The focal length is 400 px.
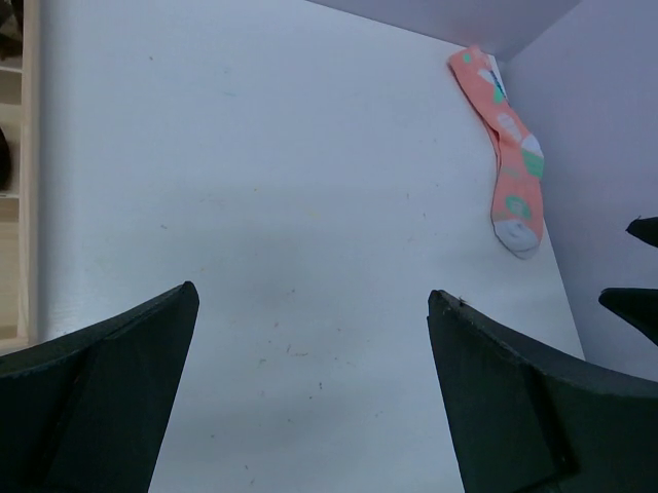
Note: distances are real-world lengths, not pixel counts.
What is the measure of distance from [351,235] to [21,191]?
0.323 m

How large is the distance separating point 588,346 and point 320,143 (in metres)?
0.550

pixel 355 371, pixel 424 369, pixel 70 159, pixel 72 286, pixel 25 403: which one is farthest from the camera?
pixel 424 369

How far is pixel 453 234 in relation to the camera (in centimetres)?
57.1

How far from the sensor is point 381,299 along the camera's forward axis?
484 mm

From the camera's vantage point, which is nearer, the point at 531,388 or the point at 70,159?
the point at 531,388

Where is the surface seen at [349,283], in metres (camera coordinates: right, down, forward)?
(0.025, 0.041, 0.469)

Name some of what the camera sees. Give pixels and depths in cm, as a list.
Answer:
- coral-pink sock (509,169): 65.0 cm

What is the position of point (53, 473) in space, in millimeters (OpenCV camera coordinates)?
(-52, 43, 76)

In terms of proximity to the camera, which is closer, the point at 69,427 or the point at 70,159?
the point at 69,427

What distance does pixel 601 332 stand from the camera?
639mm

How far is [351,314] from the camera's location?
0.459 metres

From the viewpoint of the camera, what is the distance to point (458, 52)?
664 millimetres

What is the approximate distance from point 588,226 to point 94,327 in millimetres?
736

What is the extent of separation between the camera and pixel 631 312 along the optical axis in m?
0.262

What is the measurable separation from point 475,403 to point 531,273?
1.944 ft

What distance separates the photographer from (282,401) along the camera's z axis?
0.397 m

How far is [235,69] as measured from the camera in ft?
1.573
